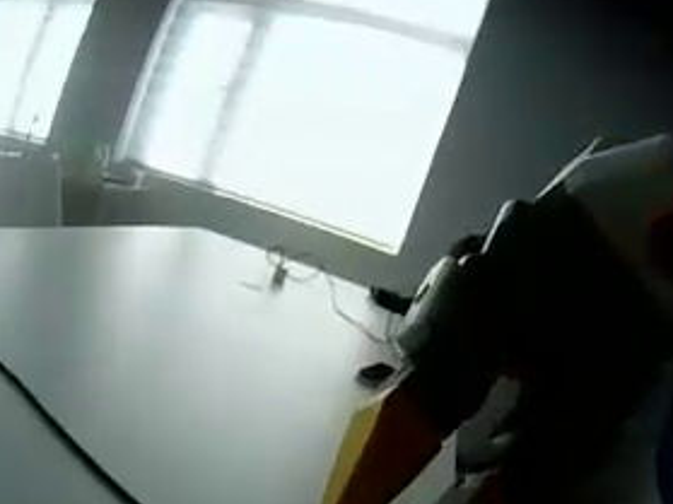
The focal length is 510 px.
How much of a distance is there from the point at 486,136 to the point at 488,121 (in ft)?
0.25

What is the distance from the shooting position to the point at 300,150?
2761 millimetres

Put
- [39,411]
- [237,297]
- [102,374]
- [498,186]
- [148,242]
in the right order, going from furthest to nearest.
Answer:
[498,186] → [148,242] → [237,297] → [102,374] → [39,411]

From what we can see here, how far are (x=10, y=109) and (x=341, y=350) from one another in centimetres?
378.4

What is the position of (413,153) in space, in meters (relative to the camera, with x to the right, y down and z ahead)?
(0.389, -0.517, 2.581)

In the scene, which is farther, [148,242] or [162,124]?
[162,124]

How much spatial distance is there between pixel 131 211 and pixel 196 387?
7.656 feet

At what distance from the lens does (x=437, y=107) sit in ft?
8.35

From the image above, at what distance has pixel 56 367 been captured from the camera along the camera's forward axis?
22.17 inches

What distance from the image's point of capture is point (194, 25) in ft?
9.76

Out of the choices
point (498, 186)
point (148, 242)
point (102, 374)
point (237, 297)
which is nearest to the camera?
point (102, 374)

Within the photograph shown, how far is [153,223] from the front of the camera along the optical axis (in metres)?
2.90

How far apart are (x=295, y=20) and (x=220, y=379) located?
2588mm

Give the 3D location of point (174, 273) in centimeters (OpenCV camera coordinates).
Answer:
(-40.7, 4.5, 124.9)

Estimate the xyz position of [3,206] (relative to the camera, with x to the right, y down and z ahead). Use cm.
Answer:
(-120.3, -22.7, 158.2)

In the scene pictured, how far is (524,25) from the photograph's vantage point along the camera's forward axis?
90.84 inches

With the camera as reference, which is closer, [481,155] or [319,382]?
[319,382]

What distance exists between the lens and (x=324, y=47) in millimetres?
2726

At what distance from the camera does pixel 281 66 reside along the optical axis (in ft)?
9.18

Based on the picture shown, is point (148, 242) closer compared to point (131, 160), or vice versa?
point (148, 242)

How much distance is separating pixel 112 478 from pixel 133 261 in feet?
2.99

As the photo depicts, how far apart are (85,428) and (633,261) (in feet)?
1.66

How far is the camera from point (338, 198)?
2.70 m
